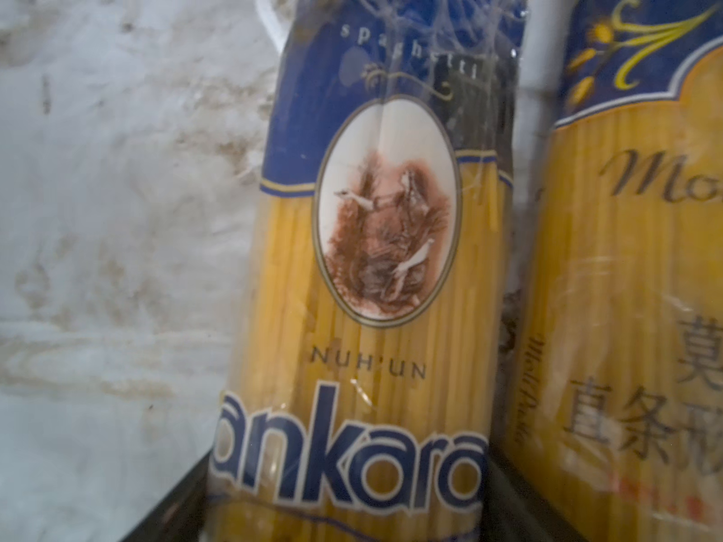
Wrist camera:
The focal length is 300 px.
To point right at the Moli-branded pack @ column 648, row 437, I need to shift 3 in to the right and 1 in up.
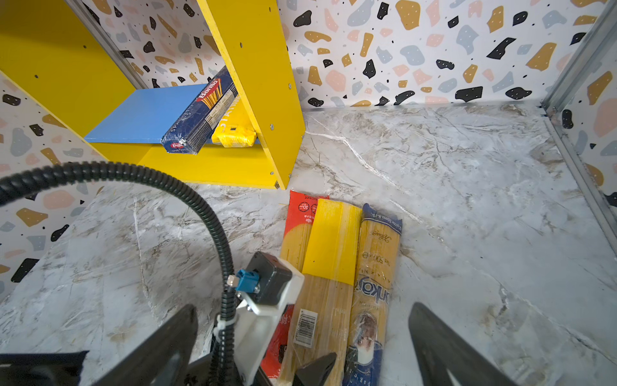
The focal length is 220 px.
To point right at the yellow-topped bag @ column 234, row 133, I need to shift 4 in to the left and 0 in up.
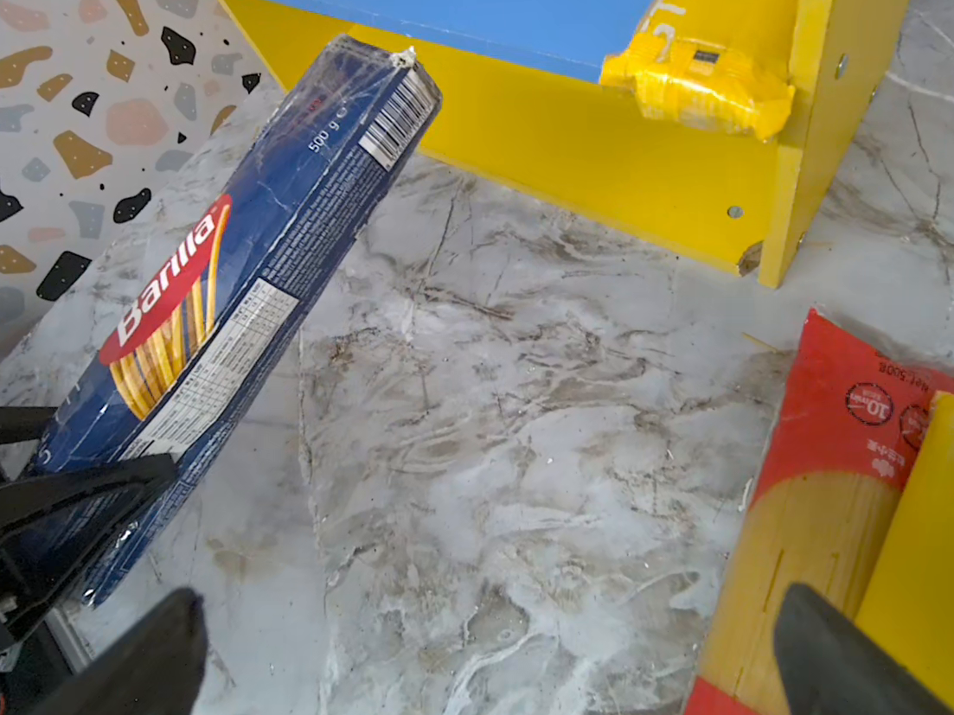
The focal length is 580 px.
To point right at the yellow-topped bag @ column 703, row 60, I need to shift 4 in to the right and 2 in up.
